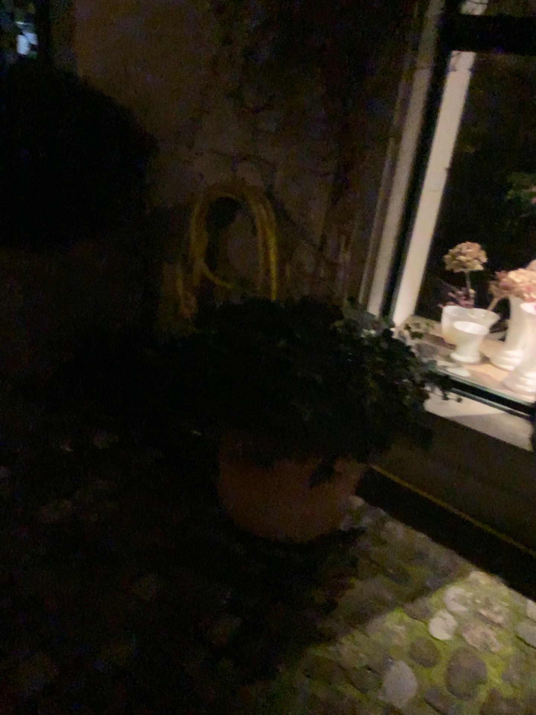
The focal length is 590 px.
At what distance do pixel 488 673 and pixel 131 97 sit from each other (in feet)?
7.79

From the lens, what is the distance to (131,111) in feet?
7.90

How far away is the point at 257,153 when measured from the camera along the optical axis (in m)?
2.03

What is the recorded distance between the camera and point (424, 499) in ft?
6.79

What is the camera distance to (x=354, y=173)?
1.95 m

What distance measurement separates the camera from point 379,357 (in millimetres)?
1720

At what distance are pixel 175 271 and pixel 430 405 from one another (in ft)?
3.89

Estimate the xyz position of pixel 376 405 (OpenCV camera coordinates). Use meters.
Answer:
(0.29, 0.14, 1.54)

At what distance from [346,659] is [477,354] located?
4.51ft

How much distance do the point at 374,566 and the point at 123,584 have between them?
0.73m

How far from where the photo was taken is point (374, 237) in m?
1.99

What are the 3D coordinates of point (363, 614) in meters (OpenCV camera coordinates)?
(0.26, 0.72, 1.60)

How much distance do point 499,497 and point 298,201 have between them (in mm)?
1195

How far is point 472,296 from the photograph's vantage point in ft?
8.03

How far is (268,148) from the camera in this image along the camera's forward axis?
200 centimetres

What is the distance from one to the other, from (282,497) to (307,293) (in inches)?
30.4

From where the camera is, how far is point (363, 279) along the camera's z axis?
2.08 metres

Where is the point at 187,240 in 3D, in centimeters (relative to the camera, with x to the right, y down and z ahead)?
(-33, -45, 241)
